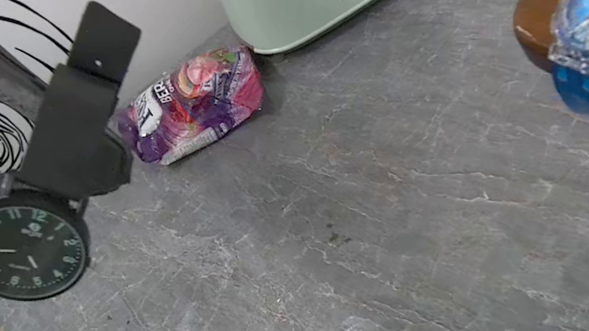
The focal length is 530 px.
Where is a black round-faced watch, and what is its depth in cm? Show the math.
Location: (22, 251)
Edge pixels: (22, 189), (22, 300)
Size in the image = 300 - 189 = 111 px
Real size ≈ 4.0 cm
Depth = focal length * real size / size in the image = 530 * 4.0 / 111 = 19.1 cm
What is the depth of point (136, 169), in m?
0.53
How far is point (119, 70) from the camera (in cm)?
19.5
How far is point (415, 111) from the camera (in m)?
0.45
